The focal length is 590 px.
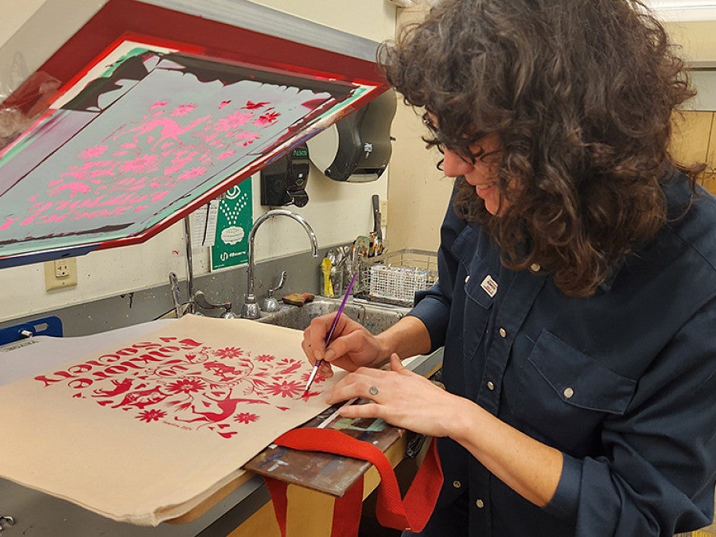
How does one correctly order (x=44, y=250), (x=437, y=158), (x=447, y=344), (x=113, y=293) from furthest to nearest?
(x=437, y=158)
(x=113, y=293)
(x=447, y=344)
(x=44, y=250)

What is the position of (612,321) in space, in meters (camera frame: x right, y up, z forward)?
(0.35, -0.07, 0.78)

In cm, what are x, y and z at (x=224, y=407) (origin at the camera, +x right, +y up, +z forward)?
(-19, -20, 83)

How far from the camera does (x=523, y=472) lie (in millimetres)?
723

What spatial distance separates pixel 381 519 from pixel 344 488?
0.15m

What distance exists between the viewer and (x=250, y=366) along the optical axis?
39.0 inches

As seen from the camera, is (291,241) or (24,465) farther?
(291,241)

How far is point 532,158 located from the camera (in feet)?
2.13

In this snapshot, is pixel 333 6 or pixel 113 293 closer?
pixel 113 293

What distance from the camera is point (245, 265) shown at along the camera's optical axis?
1.94 m

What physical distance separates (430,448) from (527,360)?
0.68ft

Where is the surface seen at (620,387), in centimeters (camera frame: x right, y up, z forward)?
(35, -16, 77)

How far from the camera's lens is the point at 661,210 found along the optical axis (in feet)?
2.28

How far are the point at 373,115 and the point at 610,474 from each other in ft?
5.59

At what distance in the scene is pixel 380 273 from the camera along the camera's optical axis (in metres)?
2.25

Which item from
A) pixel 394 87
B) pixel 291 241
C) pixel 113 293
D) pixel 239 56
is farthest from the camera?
pixel 291 241

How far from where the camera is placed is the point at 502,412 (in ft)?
2.98

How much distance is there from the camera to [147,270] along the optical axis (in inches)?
63.2

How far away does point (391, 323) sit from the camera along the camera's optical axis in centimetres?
200

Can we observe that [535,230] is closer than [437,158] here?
Yes

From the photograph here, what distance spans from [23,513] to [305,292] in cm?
152

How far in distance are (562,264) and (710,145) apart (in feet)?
15.6

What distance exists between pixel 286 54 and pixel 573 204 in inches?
14.3
